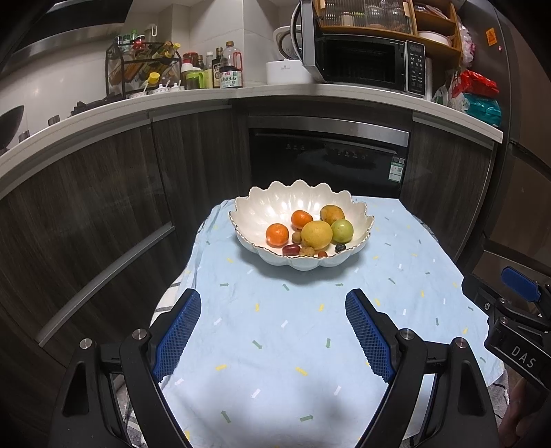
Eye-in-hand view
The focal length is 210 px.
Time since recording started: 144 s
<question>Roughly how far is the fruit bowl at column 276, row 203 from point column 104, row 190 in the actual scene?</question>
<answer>Measured point to point, the fruit bowl at column 276, row 203 and point column 104, row 190 are 426 millimetres apart.</answer>
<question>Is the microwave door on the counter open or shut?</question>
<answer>The microwave door is shut.</answer>
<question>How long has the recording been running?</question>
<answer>144 seconds</answer>
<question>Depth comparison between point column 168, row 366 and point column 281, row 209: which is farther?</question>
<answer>When point column 168, row 366 and point column 281, row 209 are compared by camera distance, the farther is point column 281, row 209.</answer>
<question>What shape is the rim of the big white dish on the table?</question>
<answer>Round with scalloped edges</answer>
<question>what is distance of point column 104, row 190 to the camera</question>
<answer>In camera coordinates, point column 104, row 190 has a depth of 378 millimetres.</answer>
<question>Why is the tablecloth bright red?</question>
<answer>It isn't red; the tablecloth is pale blue with small coloured marks.</answer>
